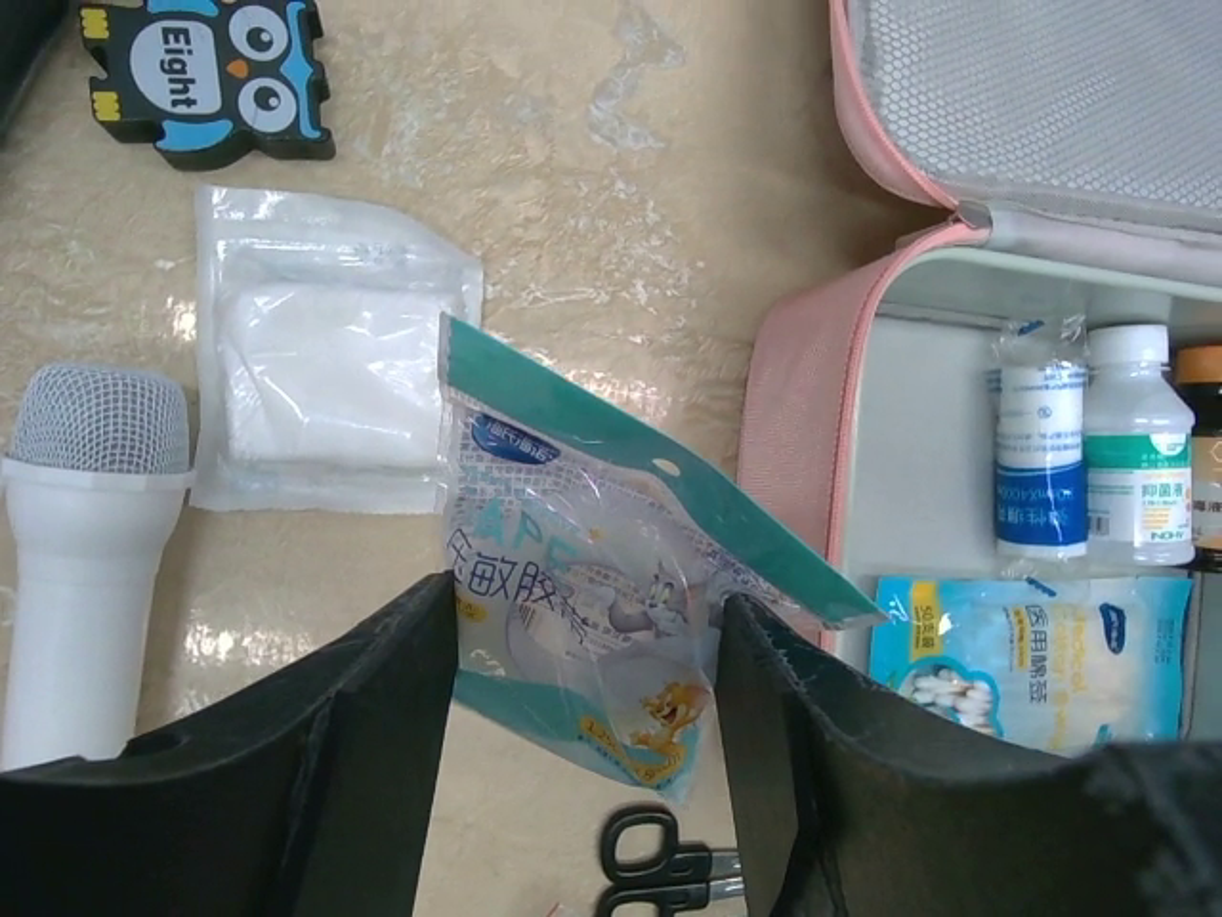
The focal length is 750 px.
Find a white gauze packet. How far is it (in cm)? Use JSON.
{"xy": [329, 295], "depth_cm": 25.1}
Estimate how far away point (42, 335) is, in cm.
24.1
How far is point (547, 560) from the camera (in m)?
0.14
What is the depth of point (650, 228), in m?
0.29
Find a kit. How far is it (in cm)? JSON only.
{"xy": [1016, 115], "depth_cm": 25.5}
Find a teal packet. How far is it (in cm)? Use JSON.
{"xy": [600, 543], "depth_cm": 13.7}
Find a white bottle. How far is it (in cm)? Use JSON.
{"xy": [1138, 425], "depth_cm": 30.0}
